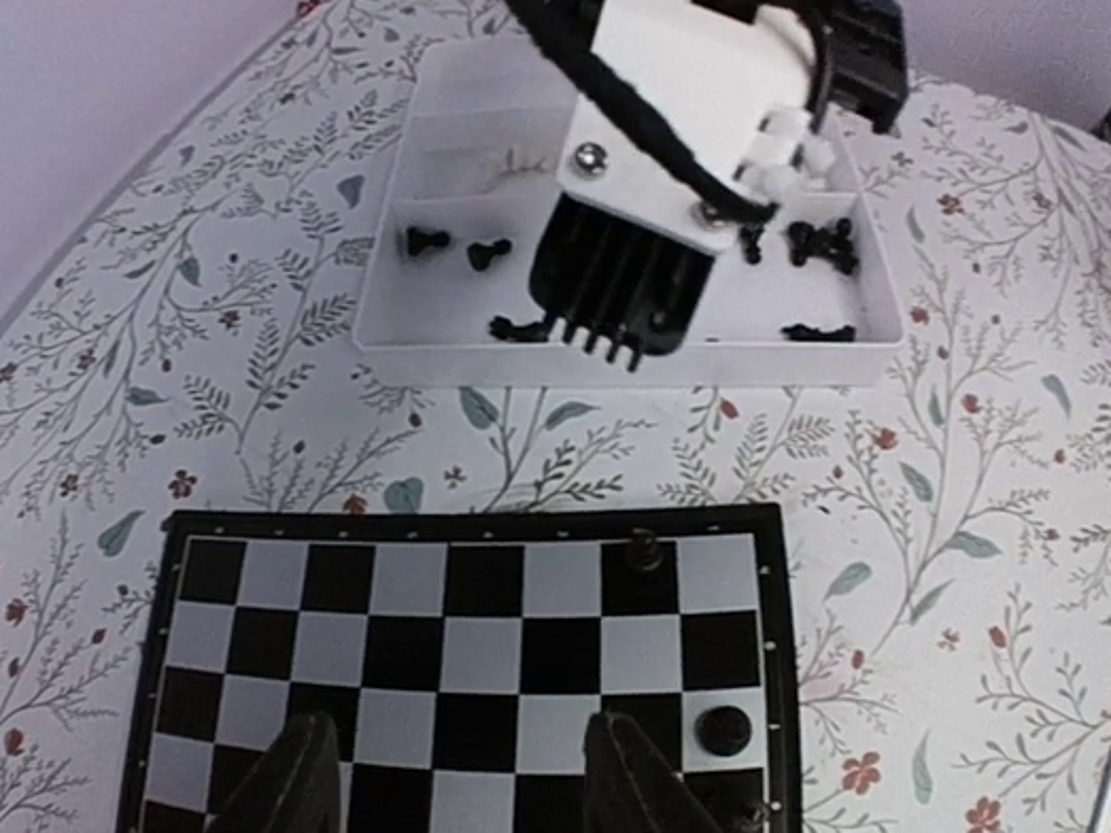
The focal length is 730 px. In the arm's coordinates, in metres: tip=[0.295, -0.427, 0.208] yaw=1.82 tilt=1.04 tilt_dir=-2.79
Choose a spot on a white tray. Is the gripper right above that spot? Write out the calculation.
White tray: at (481, 141)
Where the gripper would land: (549, 783)
Offset right in the picture ≈ -0.017 m
Offset up in the picture ≈ 0.366 m
Picture right, in the arm's axes = (cos(yaw), sin(yaw)) = (cos(1.82), sin(1.82)) = (-0.247, 0.969)
Picture up, in the arm's axes = (-sin(yaw), cos(yaw)) = (-0.969, -0.247)
Move = offset right × picture right + offset up × picture up = -0.017 × (-0.247, 0.969) + 0.366 × (-0.969, -0.247) = (-0.350, -0.107) m
Goal = tip + move = (0.295, -0.427) + (-0.350, -0.107) = (-0.055, -0.534) m
Distance to move = √((-0.350)² + (-0.107)²) = 0.366 m
Lined up (within 0.02 m)? 0.366 ≥ 0.02, so no
